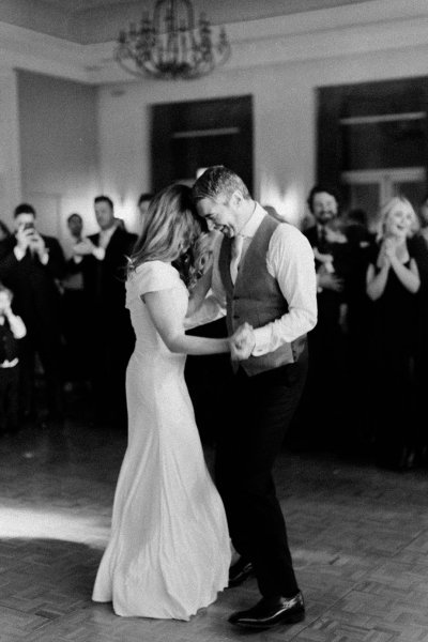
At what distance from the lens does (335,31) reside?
889 cm

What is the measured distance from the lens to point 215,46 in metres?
8.79

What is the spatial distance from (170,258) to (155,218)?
5.4 inches

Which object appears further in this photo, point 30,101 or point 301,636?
point 30,101

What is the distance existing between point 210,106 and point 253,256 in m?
7.70

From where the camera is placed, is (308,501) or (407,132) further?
(407,132)

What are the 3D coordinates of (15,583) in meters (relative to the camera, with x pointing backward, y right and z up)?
(-3.38, -0.73, -0.97)

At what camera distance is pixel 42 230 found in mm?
10094

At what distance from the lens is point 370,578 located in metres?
3.38

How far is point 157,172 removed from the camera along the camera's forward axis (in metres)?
10.6

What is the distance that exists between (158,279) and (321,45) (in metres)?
6.74

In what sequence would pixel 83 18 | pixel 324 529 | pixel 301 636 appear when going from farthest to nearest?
pixel 83 18
pixel 324 529
pixel 301 636

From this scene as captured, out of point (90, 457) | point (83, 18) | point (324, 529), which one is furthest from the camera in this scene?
point (83, 18)

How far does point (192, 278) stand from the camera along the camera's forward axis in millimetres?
3258

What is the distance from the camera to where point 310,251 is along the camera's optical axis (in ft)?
9.30

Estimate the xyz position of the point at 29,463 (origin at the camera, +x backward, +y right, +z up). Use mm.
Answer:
(-5285, -1065, -824)

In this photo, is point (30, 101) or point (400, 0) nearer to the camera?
point (400, 0)

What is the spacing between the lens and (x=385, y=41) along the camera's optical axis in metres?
8.74

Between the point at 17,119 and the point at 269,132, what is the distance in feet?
8.72

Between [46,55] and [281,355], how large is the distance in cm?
756

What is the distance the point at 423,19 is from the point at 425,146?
3.99 ft

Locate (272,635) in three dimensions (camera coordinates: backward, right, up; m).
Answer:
(-2.92, 0.19, -1.00)

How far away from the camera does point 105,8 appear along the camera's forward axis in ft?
31.9
